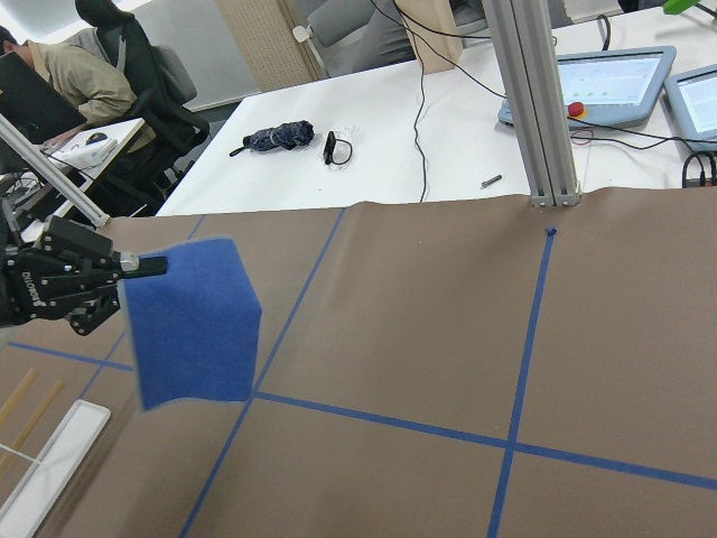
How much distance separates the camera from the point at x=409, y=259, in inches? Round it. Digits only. 33
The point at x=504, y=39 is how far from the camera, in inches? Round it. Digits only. 24
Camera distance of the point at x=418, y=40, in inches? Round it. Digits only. 53
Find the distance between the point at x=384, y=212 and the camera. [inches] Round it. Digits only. 37
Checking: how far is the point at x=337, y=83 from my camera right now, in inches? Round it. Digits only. 64
